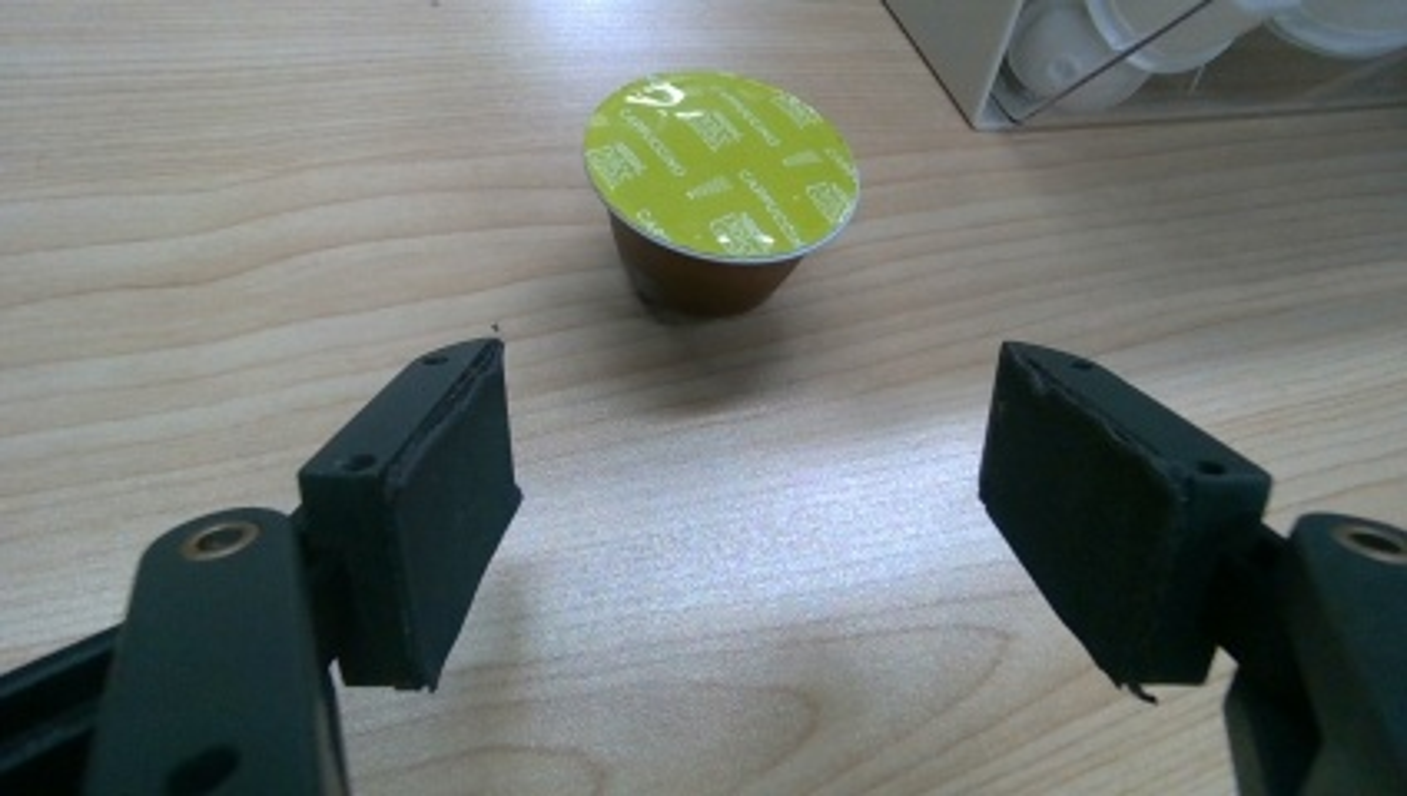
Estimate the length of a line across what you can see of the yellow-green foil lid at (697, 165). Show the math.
Real span ≈ 5.3 cm
Edges: (585, 165), (854, 165)
Span in pixels = 854 − 585 = 269 px
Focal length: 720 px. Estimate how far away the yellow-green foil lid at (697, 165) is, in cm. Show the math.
Depth = focal length × real span / span in pixels = 720 × 5.3 / 269 = 14.2 cm
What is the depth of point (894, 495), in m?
0.146
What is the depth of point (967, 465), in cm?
15.2
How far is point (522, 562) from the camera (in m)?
0.128
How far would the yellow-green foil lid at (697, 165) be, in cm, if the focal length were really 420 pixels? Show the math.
Depth = focal length × real span / span in pixels = 420 × 5.3 / 269 = 8.3 cm
